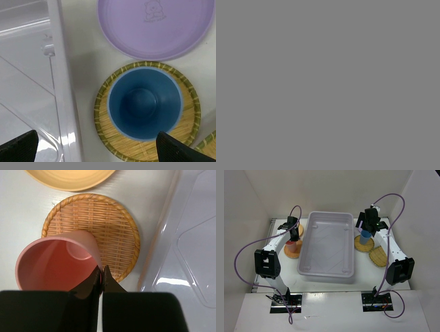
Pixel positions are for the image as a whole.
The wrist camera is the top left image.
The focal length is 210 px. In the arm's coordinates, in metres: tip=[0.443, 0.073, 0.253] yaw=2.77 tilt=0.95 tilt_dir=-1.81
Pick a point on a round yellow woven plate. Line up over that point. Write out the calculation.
Round yellow woven plate: pixel (184, 126)
Where the gripper would land: (115, 131)
Gap right in the picture: about 0.100 m
Gap up in the picture: about 0.005 m
Picture right, in the arm's axes = (cos(yaw), sin(yaw)) = (cos(2.77), sin(2.77)) = (-0.932, 0.363)
Picture up, in the arm's axes = (-sin(yaw), cos(yaw)) = (-0.363, -0.932)
Move = gap right * picture right + gap up * picture up = 0.100 * (-0.932, 0.363) + 0.005 * (-0.363, -0.932) = (-0.095, 0.032) m
Goal = tip + move = (0.443, 0.073) + (-0.095, 0.032) = (0.348, 0.105) m
Distance to move = sqrt((-0.095)^2 + 0.032^2) = 0.100 m
Lined up before moving (within 0.02 m)? 0.100 >= 0.02, so no
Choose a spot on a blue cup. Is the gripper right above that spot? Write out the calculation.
Blue cup: pixel (144, 104)
Where the gripper would land: (115, 131)
Gap right in the picture: about 0.033 m
Gap up in the picture: about 0.043 m
Picture right, in the arm's axes = (cos(yaw), sin(yaw)) = (cos(2.77), sin(2.77)) = (-0.932, 0.363)
Picture up, in the arm's axes = (-sin(yaw), cos(yaw)) = (-0.363, -0.932)
Move = gap right * picture right + gap up * picture up = 0.033 * (-0.932, 0.363) + 0.043 * (-0.363, -0.932) = (-0.046, -0.028) m
Goal = tip + move = (0.443, 0.073) + (-0.046, -0.028) = (0.397, 0.045) m
Distance to move = sqrt((-0.046)^2 + (-0.028)^2) = 0.054 m
Lined up (within 0.02 m)? 0.054 >= 0.02, so no
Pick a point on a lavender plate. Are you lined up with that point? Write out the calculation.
Lavender plate: pixel (156, 17)
Where the gripper would land: (115, 131)
Gap right in the picture: about 0.058 m
Gap up in the picture: about 0.199 m
Picture right, in the arm's axes = (cos(yaw), sin(yaw)) = (cos(2.77), sin(2.77)) = (-0.932, 0.363)
Picture up, in the arm's axes = (-sin(yaw), cos(yaw)) = (-0.363, -0.932)
Move = gap right * picture right + gap up * picture up = 0.058 * (-0.932, 0.363) + 0.199 * (-0.363, -0.932) = (-0.126, -0.164) m
Goal = tip + move = (0.443, 0.073) + (-0.126, -0.164) = (0.317, -0.091) m
Distance to move = sqrt((-0.126)^2 + (-0.164)^2) = 0.207 m
Lined up (within 0.02 m)? 0.207 >= 0.02, so no
